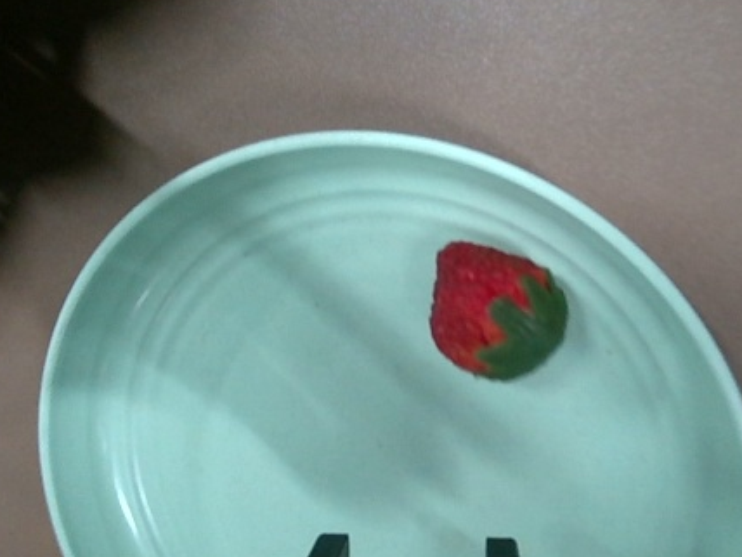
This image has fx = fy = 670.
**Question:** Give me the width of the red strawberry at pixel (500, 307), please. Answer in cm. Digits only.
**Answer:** 3.1

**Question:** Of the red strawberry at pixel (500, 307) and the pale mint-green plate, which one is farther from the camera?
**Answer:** pale mint-green plate

